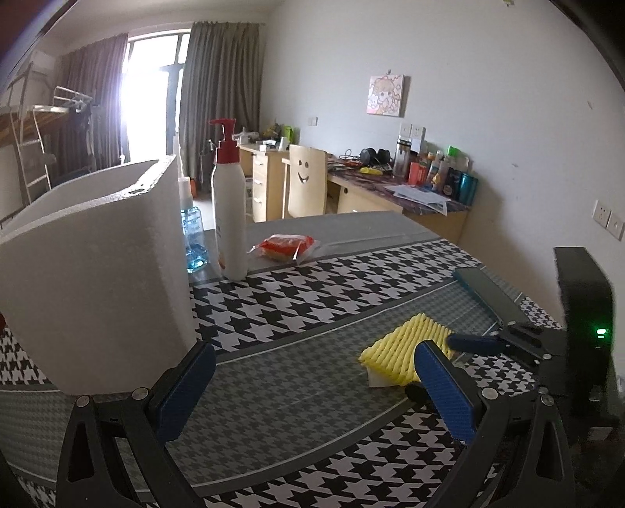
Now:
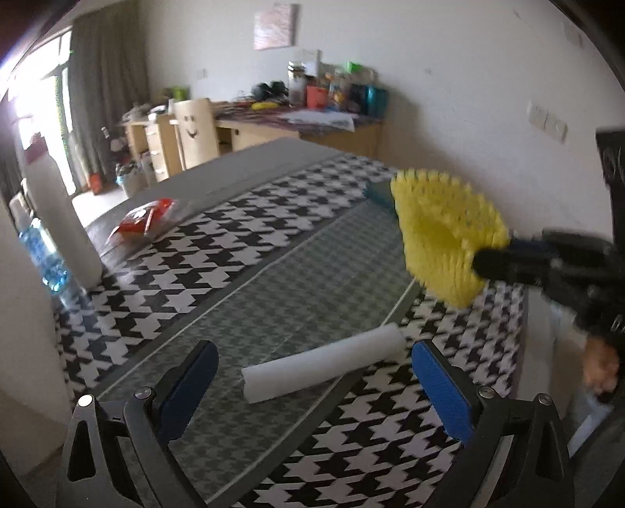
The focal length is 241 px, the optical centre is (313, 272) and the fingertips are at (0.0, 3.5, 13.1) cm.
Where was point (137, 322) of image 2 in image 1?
[283, 318]
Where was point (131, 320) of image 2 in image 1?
[278, 315]
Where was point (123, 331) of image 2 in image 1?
[269, 320]
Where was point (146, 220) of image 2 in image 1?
[294, 248]
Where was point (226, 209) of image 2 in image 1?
[354, 261]
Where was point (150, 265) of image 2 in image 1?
[294, 282]
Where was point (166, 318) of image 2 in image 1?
[310, 322]
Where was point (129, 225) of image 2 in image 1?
[275, 246]
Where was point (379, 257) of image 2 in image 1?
[457, 322]
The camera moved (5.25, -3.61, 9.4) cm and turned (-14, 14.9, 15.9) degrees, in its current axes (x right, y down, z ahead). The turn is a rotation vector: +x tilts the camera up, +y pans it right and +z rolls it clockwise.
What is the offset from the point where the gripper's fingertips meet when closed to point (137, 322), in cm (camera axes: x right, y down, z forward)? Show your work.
In image 1: (283, 318)
Lens distortion: too large to triangulate
Depth: about 15.5 cm
Right of the camera: about -14.4 cm
Down from the camera: about 4.1 cm
Offset = (right, down, depth) - fingertips = (-14.4, 4.1, 15.5) - (0.0, 3.5, 13.1) = (-14.4, 0.6, 2.4) cm
Between the fingers? no
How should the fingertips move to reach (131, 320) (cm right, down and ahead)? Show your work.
In image 1: (278, 315)
Lens distortion: too large to triangulate
Depth: about 15.5 cm
Right of the camera: about -15.2 cm
Down from the camera: about 4.0 cm
Offset = (right, down, depth) - fingertips = (-15.2, 4.0, 15.5) - (0.0, 3.5, 13.1) = (-15.2, 0.5, 2.4) cm
Between the fingers? no
